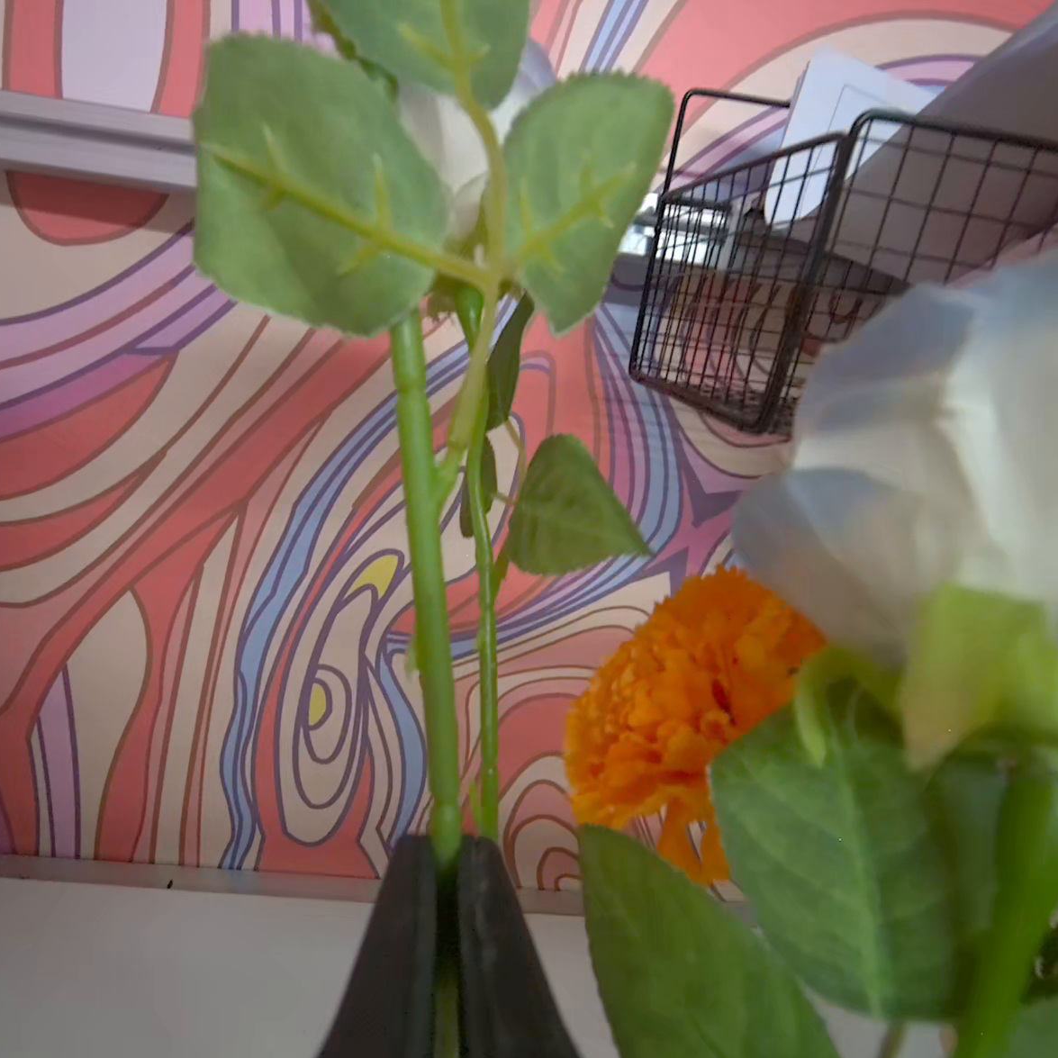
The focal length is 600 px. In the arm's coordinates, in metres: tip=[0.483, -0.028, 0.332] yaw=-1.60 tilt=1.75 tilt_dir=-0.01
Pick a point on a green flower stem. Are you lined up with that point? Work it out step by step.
Green flower stem: pixel (449, 835)
Going straight down, the gripper lands at: (444, 873)
Offset right in the picture: about 0.000 m
Offset up in the picture: about -0.003 m
Picture right, in the arm's axes = (cos(yaw), sin(yaw)) = (cos(-1.60), sin(-1.60)) = (-0.029, -1.000)
Picture up, in the arm's axes = (-sin(yaw), cos(yaw)) = (1.000, -0.029)
Move = offset right * picture right + offset up * picture up = 0.000 * (-0.029, -1.000) + (-0.003) * (1.000, -0.029) = (-0.003, 0.000) m
New position = tip + move = (0.483, -0.028) + (-0.003, 0.000) = (0.480, -0.028) m
Distance to move = sqrt((-0.003)^2 + 0.000^2) = 0.003 m
Lined up (within 0.02 m)? 0.003 < 0.02, so yes
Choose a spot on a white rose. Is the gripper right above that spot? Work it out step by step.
White rose: pixel (1049, 433)
Going straight down, the gripper lands at: (444, 873)
Offset right in the picture: about 0.052 m
Offset up in the picture: about -0.018 m (as if seen from straight overhead; perspective puts the point's pixel above the landing spot)
Picture right, in the arm's axes = (cos(yaw), sin(yaw)) = (cos(-1.60), sin(-1.60)) = (-0.029, -1.000)
Picture up, in the arm's axes = (-sin(yaw), cos(yaw)) = (1.000, -0.029)
Move = offset right * picture right + offset up * picture up = 0.052 * (-0.029, -1.000) + (-0.018) * (1.000, -0.029) = (-0.020, -0.051) m
New position = tip + move = (0.483, -0.028) + (-0.020, -0.051) = (0.463, -0.079) m
Distance to move = sqrt((-0.020)^2 + (-0.051)^2) = 0.055 m
Lined up (within 0.02 m)? 0.055 >= 0.02, so no
